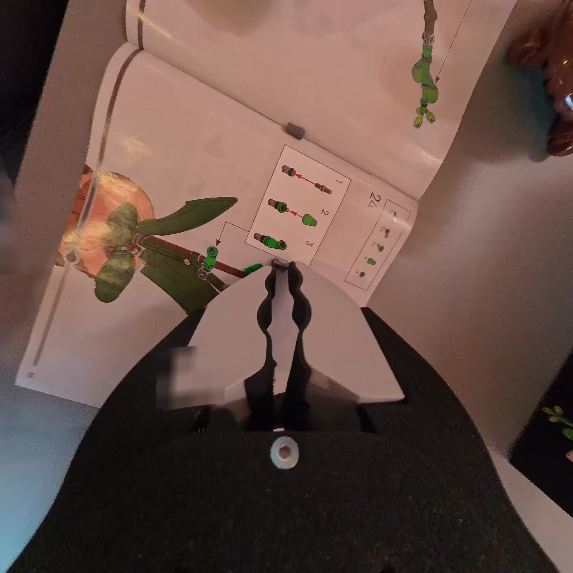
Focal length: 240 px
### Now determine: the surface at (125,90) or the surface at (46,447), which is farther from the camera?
Between the surface at (46,447) and the surface at (125,90), the one that lies farther from the camera is the surface at (46,447).

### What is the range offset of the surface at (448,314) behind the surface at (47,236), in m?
The camera's distance to the surface at (448,314) is greater than its distance to the surface at (47,236) by 0.04 meters.

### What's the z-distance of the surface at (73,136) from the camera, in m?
From the viewpoint of this photo, the surface at (73,136) is 0.12 meters away.

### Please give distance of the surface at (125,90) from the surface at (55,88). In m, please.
The distance from the surface at (125,90) to the surface at (55,88) is 0.03 meters.

